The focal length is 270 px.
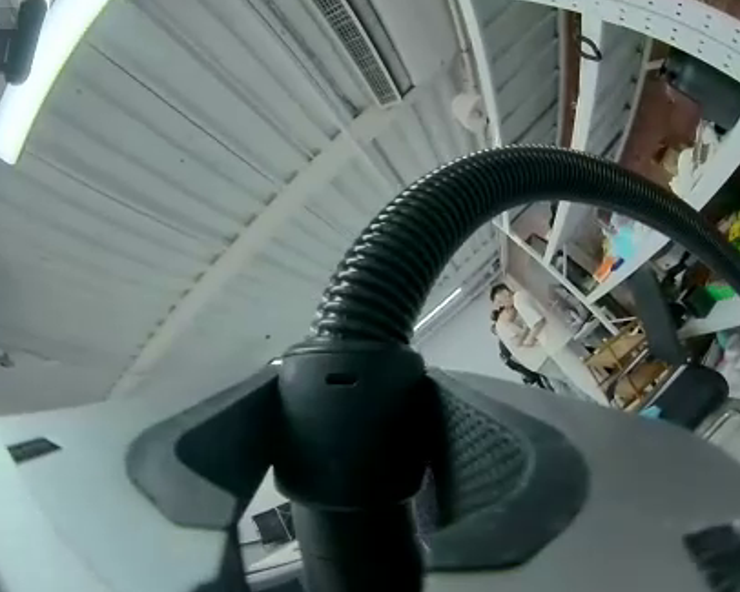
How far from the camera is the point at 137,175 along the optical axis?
129.3 centimetres

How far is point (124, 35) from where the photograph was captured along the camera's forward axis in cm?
66.4

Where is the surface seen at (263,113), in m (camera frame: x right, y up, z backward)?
(-0.689, 1.157, -1.439)

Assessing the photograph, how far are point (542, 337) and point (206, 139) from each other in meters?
3.280

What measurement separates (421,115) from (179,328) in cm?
302.8

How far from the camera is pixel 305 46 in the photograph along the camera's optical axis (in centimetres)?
121.5

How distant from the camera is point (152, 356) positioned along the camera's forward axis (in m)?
2.453

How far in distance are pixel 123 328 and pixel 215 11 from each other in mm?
2842

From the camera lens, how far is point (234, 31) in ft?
3.132

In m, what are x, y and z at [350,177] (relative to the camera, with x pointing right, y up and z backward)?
(-0.162, 1.038, -2.264)

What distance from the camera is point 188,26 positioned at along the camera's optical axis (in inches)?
31.89

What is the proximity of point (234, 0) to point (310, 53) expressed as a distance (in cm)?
57.4

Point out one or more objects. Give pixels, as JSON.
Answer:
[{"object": "hose", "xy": [494, 188]}]

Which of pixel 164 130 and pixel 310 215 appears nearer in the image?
pixel 164 130

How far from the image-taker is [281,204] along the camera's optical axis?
76.87 inches

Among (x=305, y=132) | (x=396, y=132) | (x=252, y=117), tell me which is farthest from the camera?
(x=396, y=132)

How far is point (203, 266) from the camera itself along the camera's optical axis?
2.166 m

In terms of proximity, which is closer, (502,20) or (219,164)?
(502,20)
